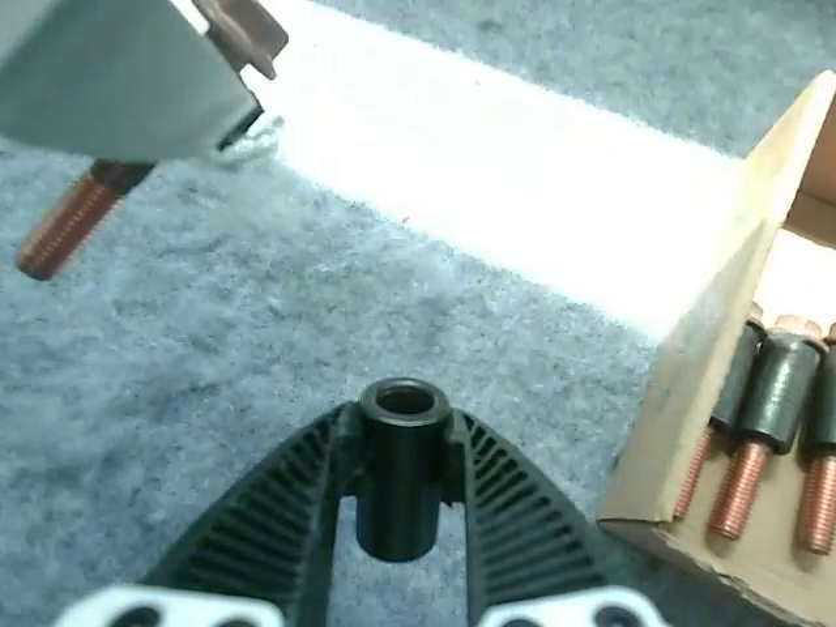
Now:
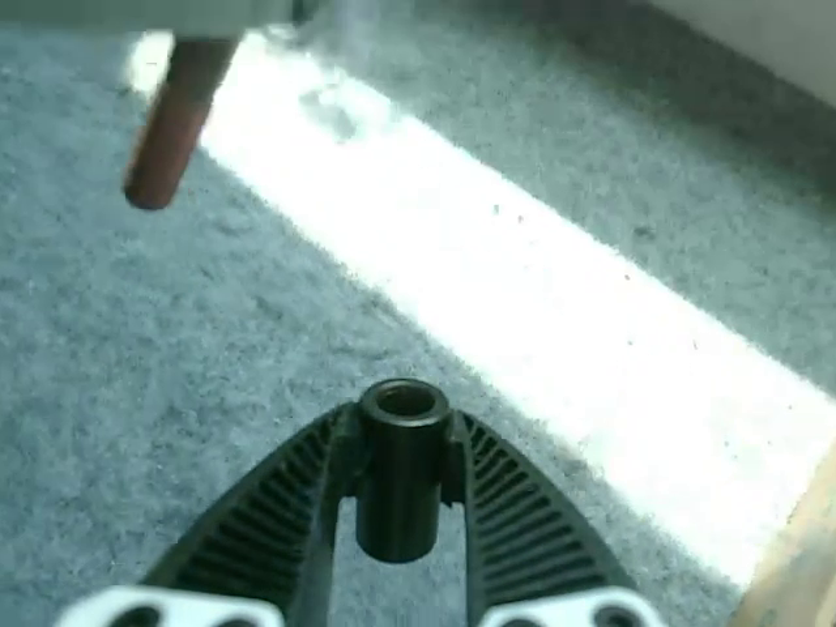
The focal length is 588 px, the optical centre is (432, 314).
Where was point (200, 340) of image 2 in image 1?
[3, 285]
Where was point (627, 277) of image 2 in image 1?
[481, 82]
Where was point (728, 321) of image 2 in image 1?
[600, 104]
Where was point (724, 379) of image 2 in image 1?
[602, 170]
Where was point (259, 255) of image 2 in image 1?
[45, 169]
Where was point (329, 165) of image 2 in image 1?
hidden
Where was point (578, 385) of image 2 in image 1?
[443, 221]
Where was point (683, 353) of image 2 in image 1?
[555, 153]
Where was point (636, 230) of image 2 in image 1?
[483, 23]
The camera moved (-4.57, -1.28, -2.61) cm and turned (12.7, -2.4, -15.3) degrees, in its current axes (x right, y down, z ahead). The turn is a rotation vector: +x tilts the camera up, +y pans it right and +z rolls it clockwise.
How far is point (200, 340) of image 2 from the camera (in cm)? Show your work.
In image 1: (3, 285)
Lens distortion: small
With the camera's turn undone = (3, 285) rotated by (-12.7, 2.4, 15.3) degrees = (47, 308)
Disparity in x = 47 − 200 = -153 px
Pixels from centre = 47 − 432 = -385 px
Depth = (focal length × move right − pixels from centre × move ahead) ÷ disparity = (588 × (-4.57) − (-385) × (-2.61)) ÷ (-153) = (-2687.16 − 1004.85) ÷ (-153) = -3692.01 ÷ (-153) = 24.1 cm
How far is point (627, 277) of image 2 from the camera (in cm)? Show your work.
In image 1: (481, 82)
Lens distortion: small
With the camera's turn undone = (481, 82) rotated by (-12.7, 2.4, 15.3) degrees = (542, 243)
Disparity in x = 542 − 627 = -85 px
Pixels from centre = 542 − 432 = 110 px
Depth = (focal length × move right − pixels from centre × move ahead) ÷ disparity = (588 × (-4.57) − 110 × (-2.61)) ÷ (-85) = (-2687.16 − (-287.1)) ÷ (-85) = -2400.06 ÷ (-85) = 28.2 cm
